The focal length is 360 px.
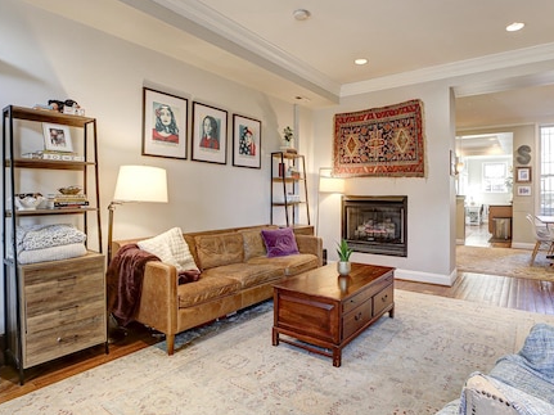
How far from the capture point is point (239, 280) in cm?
331

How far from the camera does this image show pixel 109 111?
3.28 metres

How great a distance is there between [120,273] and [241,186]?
1.93m

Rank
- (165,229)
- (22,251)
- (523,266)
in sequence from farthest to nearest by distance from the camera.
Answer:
(523,266) → (165,229) → (22,251)

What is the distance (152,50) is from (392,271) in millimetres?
3200

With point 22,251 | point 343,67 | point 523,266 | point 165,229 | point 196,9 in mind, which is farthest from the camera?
point 523,266

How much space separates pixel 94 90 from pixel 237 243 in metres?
2.07

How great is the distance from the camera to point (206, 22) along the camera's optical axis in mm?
3260

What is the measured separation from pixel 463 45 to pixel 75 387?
467 centimetres

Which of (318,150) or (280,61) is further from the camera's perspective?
(318,150)

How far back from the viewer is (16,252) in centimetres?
244

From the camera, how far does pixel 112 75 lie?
3278mm

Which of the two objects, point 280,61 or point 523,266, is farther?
point 523,266

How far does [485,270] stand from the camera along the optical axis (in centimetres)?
542

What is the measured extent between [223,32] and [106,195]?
1887mm

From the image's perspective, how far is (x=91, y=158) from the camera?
3.21 metres

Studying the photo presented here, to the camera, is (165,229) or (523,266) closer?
(165,229)

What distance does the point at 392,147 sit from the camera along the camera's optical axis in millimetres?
4972

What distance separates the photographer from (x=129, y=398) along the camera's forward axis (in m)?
2.21

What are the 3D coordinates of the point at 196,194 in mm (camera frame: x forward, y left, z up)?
(4073, 893, 156)

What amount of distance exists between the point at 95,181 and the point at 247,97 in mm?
2269

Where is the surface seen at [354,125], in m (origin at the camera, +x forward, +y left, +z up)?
(5.35, -1.20, 1.27)

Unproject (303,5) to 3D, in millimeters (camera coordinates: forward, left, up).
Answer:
(3071, -247, 1795)
